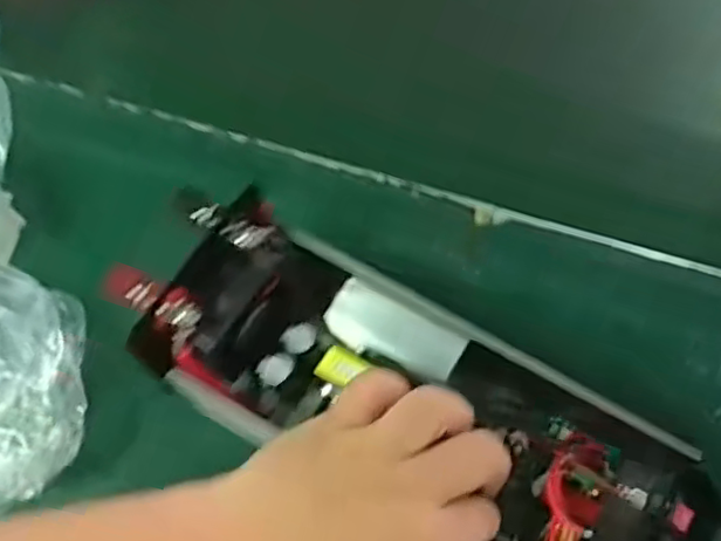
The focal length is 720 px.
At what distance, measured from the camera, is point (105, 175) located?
0.457 m

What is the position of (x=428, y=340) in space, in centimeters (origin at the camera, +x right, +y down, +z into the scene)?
(3.5, 3.6, 35.4)

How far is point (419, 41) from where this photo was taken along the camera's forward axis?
89.6cm

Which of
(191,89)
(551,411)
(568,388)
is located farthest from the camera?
(191,89)

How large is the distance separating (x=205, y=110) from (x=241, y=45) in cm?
8.6

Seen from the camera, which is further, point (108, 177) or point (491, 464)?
point (108, 177)

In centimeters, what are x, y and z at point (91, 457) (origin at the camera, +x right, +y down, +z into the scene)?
(-14.7, 10.5, 40.8)

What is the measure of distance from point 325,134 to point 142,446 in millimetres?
566

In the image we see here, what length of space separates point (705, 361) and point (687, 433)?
44mm

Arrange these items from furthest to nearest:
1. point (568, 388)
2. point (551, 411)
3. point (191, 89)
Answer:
1. point (191, 89)
2. point (551, 411)
3. point (568, 388)

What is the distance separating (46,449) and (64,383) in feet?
0.144

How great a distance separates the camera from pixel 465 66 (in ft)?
2.936

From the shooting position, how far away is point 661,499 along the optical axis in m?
0.294

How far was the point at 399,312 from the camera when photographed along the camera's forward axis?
0.359m

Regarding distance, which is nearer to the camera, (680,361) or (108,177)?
(680,361)

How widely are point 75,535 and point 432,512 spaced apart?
143 mm

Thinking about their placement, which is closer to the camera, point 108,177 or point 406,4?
point 108,177

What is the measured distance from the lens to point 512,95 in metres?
0.889

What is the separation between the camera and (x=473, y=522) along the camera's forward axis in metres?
0.295

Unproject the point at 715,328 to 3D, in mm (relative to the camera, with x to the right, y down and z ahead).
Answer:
(210, 35, 400)

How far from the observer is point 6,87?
0.499 meters

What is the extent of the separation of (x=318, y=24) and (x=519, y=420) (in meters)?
0.637

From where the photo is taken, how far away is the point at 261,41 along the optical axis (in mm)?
876
